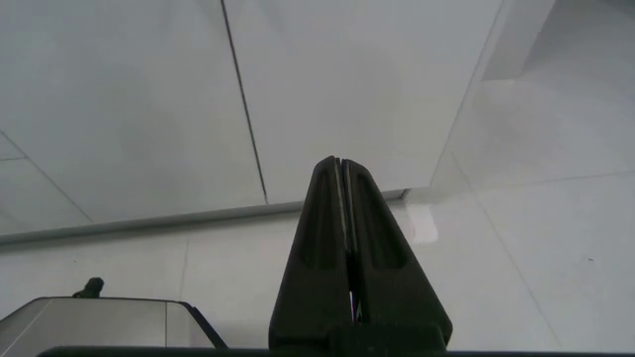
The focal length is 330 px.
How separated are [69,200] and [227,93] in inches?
17.20

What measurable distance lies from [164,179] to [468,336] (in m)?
0.717

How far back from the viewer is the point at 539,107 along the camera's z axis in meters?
1.165

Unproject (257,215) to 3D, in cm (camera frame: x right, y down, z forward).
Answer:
(-15.3, 9.8, 87.2)

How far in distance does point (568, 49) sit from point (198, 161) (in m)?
1.627

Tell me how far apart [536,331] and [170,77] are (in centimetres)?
86.9

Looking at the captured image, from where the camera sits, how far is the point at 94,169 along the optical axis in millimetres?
621

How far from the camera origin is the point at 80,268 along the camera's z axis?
31.08 inches

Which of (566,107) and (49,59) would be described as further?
(566,107)

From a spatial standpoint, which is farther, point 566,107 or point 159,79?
point 566,107

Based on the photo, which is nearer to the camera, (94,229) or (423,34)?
(423,34)

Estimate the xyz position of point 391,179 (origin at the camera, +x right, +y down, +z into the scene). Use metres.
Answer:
(0.185, 0.003, 0.791)

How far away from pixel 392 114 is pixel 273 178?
0.290 m

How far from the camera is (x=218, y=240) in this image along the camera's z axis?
825 millimetres

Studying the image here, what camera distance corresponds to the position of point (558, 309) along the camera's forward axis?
2.379 ft

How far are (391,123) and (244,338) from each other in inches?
21.08

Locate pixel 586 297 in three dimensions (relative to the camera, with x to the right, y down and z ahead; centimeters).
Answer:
(62.5, 27.1, 74.5)

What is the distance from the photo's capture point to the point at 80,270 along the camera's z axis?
786 mm

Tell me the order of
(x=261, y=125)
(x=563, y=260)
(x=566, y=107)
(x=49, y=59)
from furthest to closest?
(x=566, y=107) > (x=563, y=260) > (x=261, y=125) > (x=49, y=59)

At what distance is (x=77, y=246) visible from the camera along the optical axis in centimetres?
82.7

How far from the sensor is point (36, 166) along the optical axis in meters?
0.595

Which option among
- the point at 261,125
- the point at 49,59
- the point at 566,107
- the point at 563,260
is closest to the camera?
the point at 49,59

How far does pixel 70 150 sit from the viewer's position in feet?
1.892
